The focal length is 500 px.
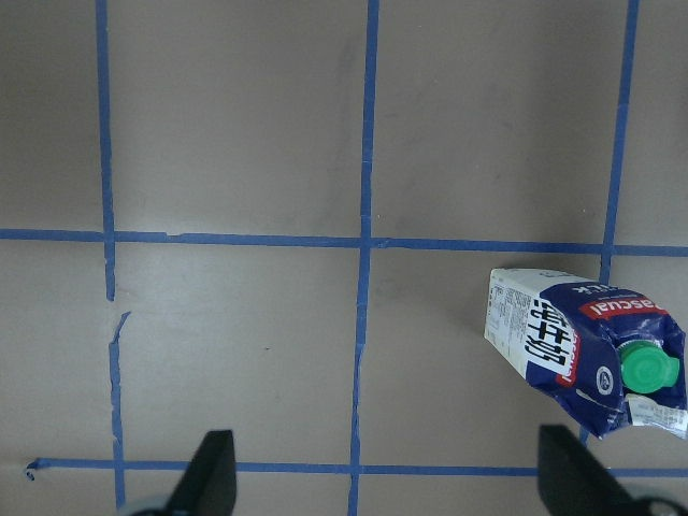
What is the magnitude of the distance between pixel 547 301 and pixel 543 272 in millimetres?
66

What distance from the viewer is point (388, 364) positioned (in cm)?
50.4

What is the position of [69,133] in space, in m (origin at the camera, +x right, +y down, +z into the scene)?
(-0.261, -0.112, 0.460)

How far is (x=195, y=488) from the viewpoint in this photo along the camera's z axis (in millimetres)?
113

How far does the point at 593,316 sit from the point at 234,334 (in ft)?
1.071

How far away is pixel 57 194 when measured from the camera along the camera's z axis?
1.540 ft

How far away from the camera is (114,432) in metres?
0.511

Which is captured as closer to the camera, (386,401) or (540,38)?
(540,38)

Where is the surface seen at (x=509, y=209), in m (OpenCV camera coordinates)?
(0.153, -0.044, 0.481)

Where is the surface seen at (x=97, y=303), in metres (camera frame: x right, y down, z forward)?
(-0.249, 0.048, 0.488)

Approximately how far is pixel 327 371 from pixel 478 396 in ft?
0.519

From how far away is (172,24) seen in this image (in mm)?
446

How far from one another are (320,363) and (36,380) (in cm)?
28.8

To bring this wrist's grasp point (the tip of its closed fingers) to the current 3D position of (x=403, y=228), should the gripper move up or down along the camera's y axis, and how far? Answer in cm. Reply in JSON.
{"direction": "up", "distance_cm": 8.5}

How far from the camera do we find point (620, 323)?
317 mm

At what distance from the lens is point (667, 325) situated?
31.8 cm

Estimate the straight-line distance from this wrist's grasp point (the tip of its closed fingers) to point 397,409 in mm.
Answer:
368

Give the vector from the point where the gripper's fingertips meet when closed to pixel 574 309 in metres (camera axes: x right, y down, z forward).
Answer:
(0.143, -0.023, 0.182)

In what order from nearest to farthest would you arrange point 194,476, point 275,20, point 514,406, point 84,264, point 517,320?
1. point 194,476
2. point 517,320
3. point 275,20
4. point 84,264
5. point 514,406

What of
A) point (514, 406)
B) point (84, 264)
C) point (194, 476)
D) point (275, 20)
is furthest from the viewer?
point (514, 406)

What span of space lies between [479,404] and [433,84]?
0.322 meters

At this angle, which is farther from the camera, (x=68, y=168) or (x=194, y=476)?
(x=68, y=168)

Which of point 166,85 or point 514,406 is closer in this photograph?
point 166,85

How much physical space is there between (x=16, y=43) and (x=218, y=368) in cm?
35.4

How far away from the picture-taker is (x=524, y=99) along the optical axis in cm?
46.4

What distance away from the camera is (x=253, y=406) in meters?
0.509

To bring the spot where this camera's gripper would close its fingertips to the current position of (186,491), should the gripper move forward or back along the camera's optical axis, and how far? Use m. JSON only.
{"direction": "back", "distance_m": 0.048}
